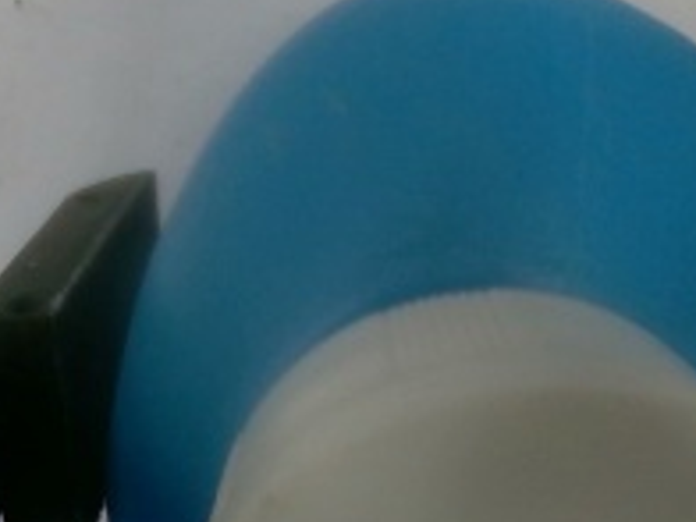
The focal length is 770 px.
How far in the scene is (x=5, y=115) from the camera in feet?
0.69

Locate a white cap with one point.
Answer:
[548, 484]

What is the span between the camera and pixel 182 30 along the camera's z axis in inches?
8.04

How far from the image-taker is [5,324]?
0.238ft

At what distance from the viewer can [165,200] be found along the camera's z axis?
0.715ft

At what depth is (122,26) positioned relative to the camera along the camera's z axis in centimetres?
20.4

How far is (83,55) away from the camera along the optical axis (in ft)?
0.68

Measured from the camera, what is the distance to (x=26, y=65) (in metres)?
0.21
